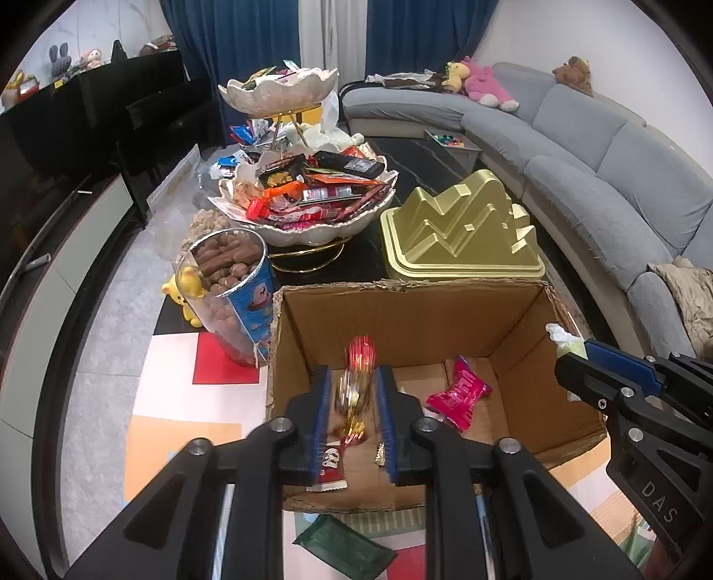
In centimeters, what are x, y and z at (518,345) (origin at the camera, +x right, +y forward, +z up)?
(17.6, 25.3, -4.5)

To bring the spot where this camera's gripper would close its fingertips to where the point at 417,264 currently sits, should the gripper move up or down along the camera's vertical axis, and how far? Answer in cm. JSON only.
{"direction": "up", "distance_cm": 7.5}

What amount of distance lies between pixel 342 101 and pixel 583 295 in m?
1.80

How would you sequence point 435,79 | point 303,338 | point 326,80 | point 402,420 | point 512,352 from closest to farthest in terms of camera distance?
1. point 402,420
2. point 303,338
3. point 512,352
4. point 326,80
5. point 435,79

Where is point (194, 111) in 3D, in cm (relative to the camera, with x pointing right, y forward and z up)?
(-113.4, 135.5, 137.3)

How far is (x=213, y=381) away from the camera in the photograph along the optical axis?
0.31 metres

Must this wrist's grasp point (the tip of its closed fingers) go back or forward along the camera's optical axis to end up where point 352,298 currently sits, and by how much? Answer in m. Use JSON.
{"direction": "forward", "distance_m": 0.074}

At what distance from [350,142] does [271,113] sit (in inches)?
11.75

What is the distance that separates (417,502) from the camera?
114mm

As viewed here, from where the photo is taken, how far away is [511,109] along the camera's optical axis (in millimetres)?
1416

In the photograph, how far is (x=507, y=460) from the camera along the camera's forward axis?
0.06 m

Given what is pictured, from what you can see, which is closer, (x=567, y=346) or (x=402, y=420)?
(x=402, y=420)

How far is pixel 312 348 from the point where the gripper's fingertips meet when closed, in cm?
13.6

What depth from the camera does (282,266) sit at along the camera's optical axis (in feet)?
1.39

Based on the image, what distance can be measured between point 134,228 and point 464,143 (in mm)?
2089

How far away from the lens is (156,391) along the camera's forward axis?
290 mm

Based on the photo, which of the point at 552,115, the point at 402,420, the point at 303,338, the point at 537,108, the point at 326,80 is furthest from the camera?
the point at 537,108

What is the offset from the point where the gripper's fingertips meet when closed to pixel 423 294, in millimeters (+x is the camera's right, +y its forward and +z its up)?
(54, 76, 41)

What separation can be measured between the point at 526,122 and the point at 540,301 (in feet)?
6.82

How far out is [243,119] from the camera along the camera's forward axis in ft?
6.02

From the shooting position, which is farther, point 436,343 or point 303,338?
point 436,343

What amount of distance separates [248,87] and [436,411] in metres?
0.51

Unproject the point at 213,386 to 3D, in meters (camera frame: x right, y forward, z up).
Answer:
(-0.176, 0.302, -0.105)

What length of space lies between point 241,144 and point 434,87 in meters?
1.69

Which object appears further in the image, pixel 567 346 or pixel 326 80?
pixel 326 80

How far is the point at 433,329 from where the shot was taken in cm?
24.9

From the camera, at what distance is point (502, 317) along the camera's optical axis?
241 millimetres
